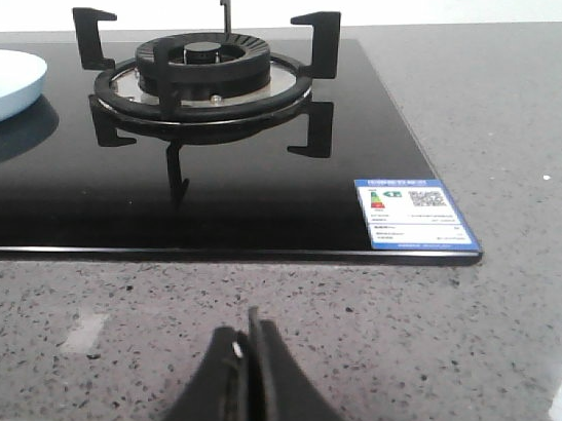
Question: From the wrist camera view, how far is the blue-and-white label at (414,213) from the fingertips?
Answer: 162 millimetres

